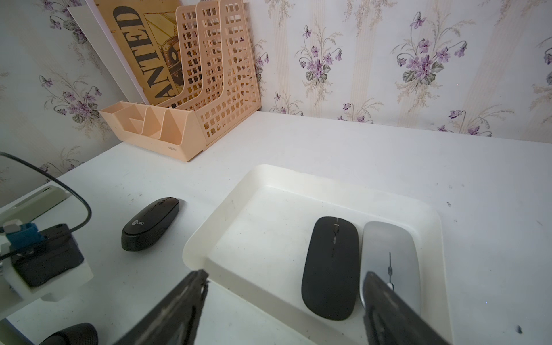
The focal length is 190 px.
From the jaws, how far left or right is the black mouse at [332, 264]? [centimeters]
right: 6.1 centimeters
What is the remaining forward travel for the fingers to reach the black mouse at [332, 264]? [centimeters]
approx. 9.1 centimeters
